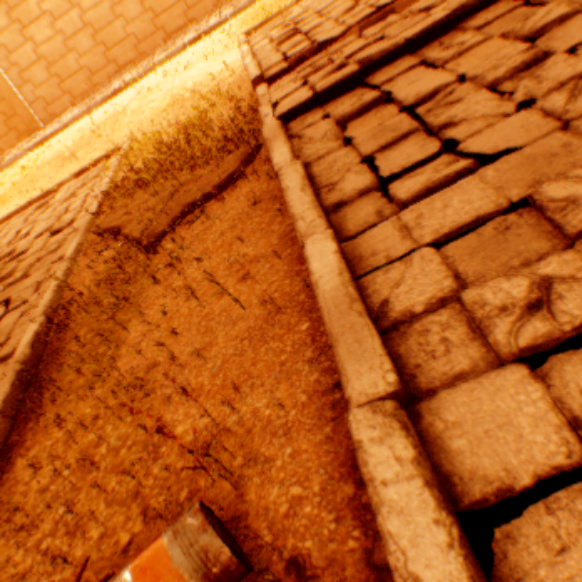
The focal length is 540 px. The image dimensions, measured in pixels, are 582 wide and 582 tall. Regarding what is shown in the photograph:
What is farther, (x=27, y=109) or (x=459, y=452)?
(x=27, y=109)

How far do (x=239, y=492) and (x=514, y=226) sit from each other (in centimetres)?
311

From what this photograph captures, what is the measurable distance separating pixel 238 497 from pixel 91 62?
38484 millimetres

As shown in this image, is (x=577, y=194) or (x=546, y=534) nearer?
(x=546, y=534)

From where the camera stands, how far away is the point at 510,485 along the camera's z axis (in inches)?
119

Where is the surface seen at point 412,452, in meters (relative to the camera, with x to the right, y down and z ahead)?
(0.68, 0.95, 3.30)

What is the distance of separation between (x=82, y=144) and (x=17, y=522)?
21.3 metres

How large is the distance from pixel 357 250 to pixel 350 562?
314 cm

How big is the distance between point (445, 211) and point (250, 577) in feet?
11.9

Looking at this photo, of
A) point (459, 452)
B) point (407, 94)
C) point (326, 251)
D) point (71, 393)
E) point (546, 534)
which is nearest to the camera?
point (546, 534)

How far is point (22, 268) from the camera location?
13.6 meters

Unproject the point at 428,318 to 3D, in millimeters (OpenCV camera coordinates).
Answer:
(1026, 212, 4338)

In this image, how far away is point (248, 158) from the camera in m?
10.5

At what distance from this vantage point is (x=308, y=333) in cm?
527

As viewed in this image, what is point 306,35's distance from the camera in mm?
16003

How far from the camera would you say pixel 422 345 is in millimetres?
4149

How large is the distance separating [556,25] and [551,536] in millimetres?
6965

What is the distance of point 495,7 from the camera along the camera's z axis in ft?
30.5

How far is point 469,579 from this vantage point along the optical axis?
2592 millimetres

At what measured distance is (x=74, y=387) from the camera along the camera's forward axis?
7470mm

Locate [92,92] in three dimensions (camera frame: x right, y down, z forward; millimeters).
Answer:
(-14177, -14046, 36197)

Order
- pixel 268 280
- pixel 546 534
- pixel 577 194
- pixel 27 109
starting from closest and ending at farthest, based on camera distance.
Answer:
pixel 546 534 → pixel 577 194 → pixel 268 280 → pixel 27 109

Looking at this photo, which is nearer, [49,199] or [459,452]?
[459,452]
